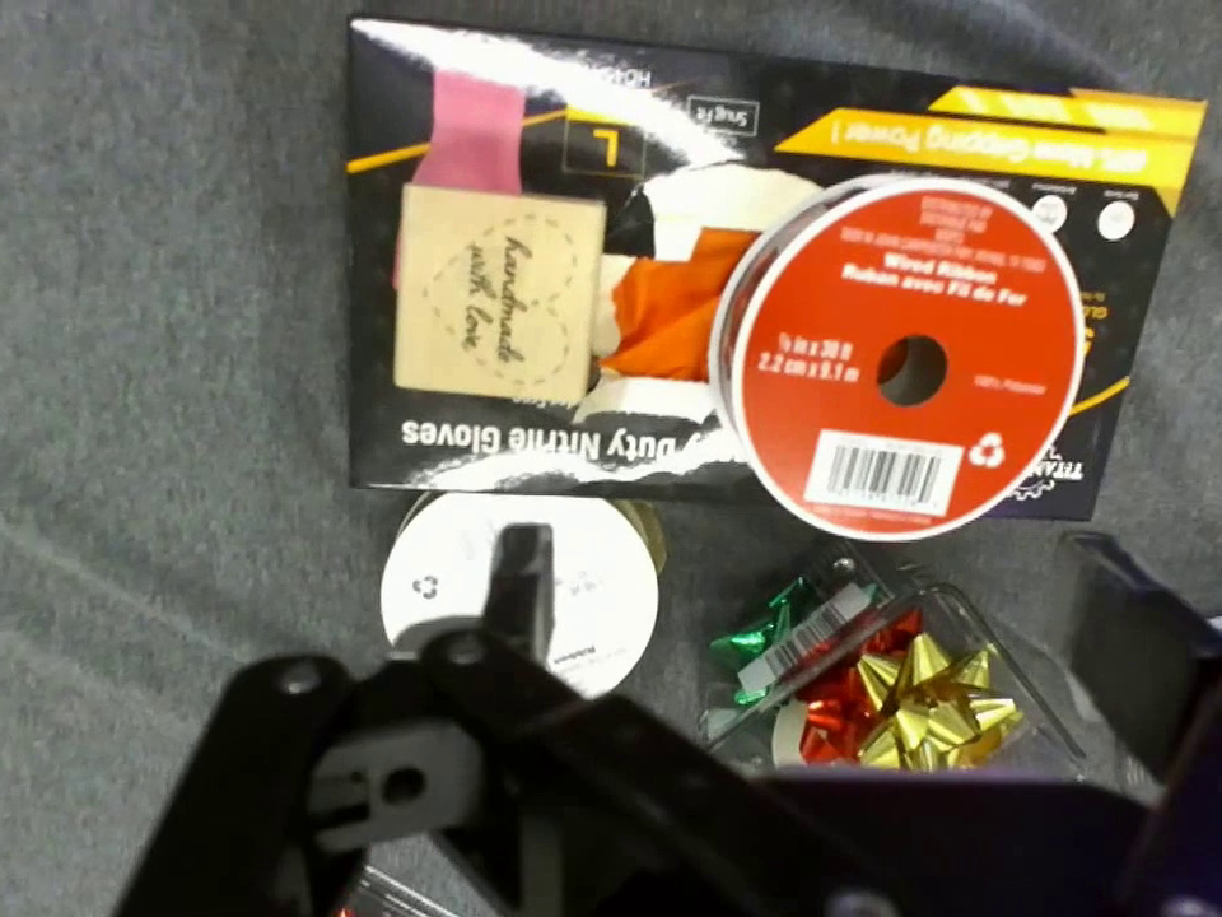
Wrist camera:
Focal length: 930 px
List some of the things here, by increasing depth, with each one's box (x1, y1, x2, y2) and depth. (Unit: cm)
wooden stamp block: [395, 185, 606, 404], 24.1 cm
red gift bow: [797, 609, 923, 764], 30.2 cm
clear plastic container: [699, 540, 1087, 779], 30.5 cm

